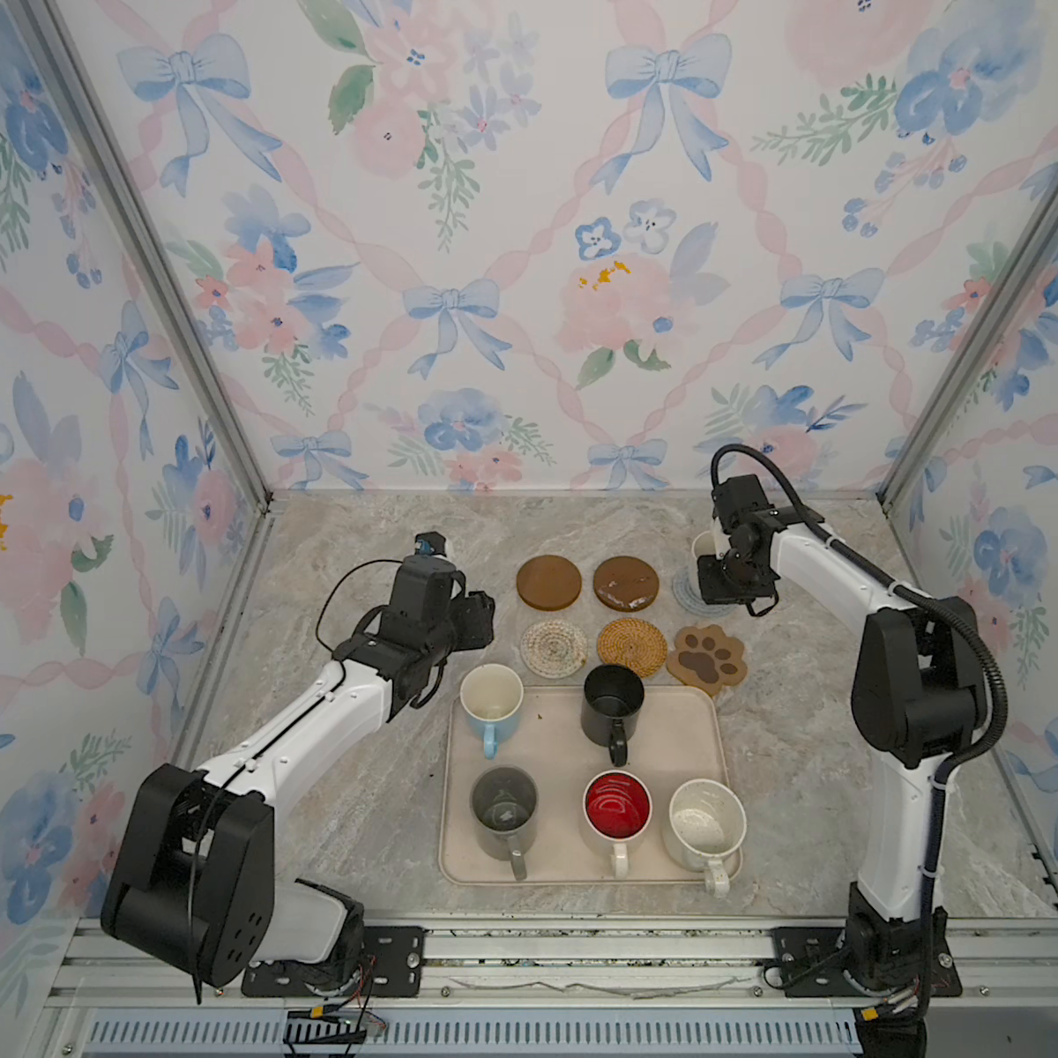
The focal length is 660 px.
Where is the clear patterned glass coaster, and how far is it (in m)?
(554, 648), 1.014 m
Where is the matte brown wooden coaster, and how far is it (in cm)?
(547, 581), 110.3 cm
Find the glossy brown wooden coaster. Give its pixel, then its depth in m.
(624, 584), 1.096 m
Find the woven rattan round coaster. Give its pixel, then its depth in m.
(637, 644), 1.027 m
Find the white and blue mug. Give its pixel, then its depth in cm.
(492, 695), 87.9 cm
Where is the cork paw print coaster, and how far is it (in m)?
(704, 659), 1.010 m
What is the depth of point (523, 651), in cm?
101.1
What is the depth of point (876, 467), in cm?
123.5
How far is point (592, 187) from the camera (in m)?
0.862
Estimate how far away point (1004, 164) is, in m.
0.832
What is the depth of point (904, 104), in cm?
78.8
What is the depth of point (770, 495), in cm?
125.7
